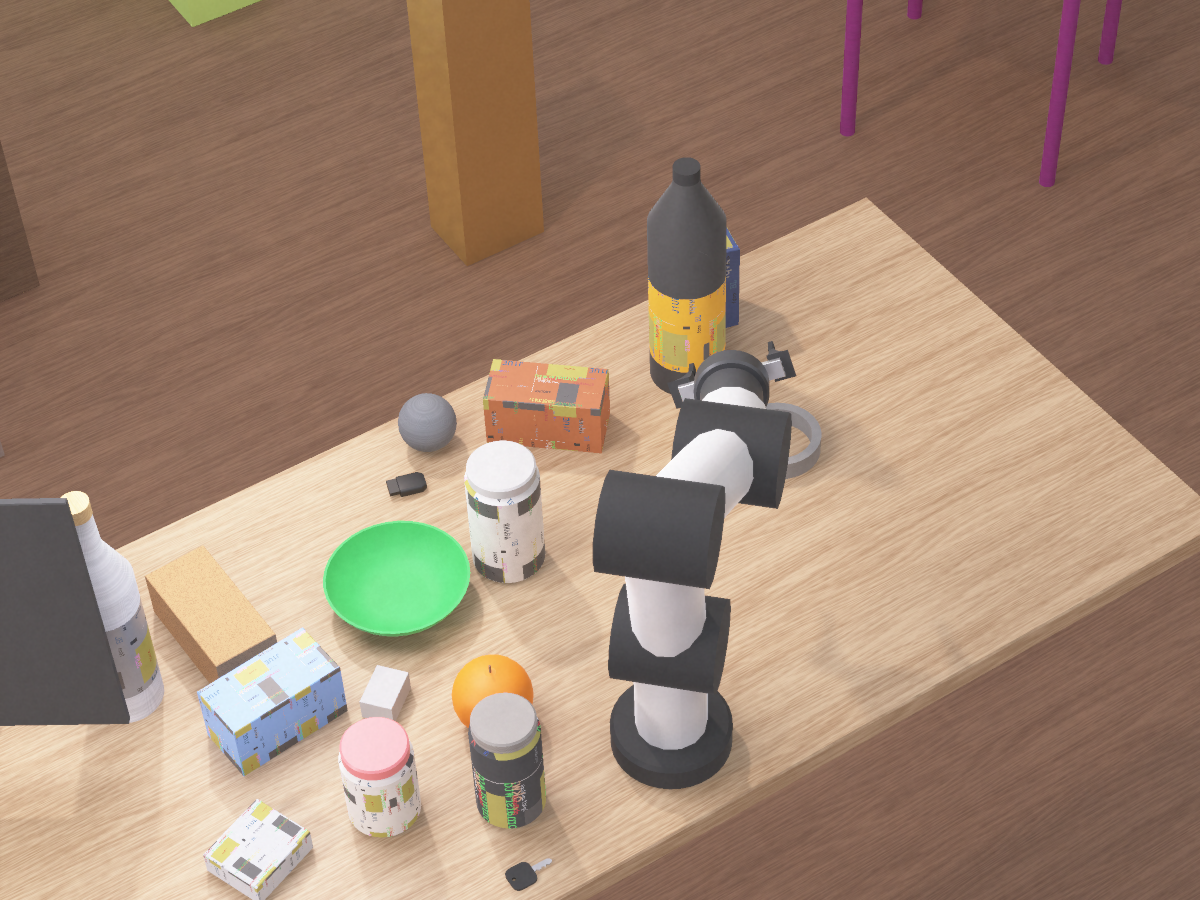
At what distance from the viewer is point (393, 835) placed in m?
2.376

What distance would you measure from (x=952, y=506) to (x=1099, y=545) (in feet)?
0.541

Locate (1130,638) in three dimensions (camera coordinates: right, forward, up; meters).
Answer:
(0.797, 3.607, -0.283)

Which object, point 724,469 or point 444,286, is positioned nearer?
point 724,469

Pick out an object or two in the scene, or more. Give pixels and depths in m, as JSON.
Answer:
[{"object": "key", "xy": [524, 874], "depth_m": 2.345}]

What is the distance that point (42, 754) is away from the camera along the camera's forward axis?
97.01 inches

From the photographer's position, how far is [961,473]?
2.691m

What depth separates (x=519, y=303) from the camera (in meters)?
4.144

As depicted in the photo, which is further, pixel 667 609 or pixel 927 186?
pixel 927 186

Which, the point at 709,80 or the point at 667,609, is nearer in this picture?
the point at 667,609

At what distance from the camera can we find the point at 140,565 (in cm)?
263.4

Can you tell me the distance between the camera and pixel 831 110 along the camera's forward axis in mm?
4475

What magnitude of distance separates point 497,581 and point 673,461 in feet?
1.426

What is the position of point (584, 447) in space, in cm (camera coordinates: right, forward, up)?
(-1.8, 272.4, 0.3)

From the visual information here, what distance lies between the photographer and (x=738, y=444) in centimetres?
226.9

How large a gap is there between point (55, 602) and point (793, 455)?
875 mm

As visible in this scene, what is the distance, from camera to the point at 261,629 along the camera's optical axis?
2488mm

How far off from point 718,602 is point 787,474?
41.3 cm
